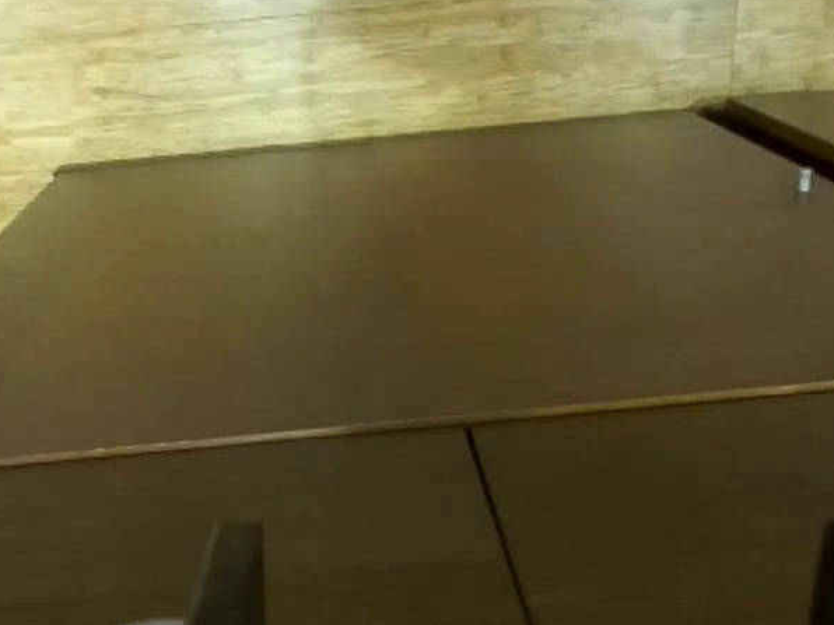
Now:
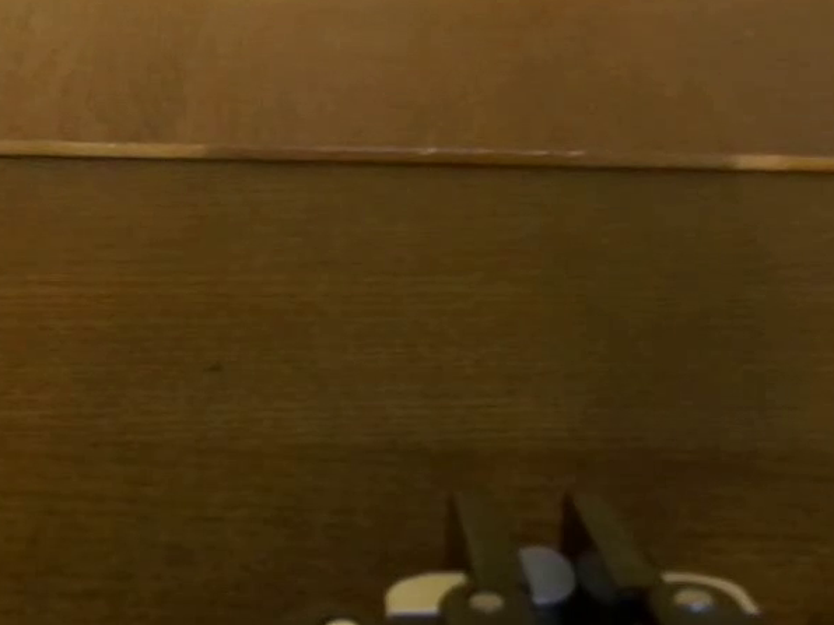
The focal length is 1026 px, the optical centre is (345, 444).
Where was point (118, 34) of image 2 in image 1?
out of view
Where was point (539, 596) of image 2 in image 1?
on the gripper
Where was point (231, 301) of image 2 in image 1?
out of view
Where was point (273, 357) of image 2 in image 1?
out of view
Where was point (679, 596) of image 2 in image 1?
on the gripper
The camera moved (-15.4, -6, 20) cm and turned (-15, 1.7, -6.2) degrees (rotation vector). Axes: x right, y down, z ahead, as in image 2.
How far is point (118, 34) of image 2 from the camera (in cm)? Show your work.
Same point in image 1: out of view, so can't triangulate
Depth ≈ 34.4 cm
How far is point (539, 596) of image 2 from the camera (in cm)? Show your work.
Same point in image 1: it moves with the camera, so can't triangulate
Depth ≈ 14.2 cm
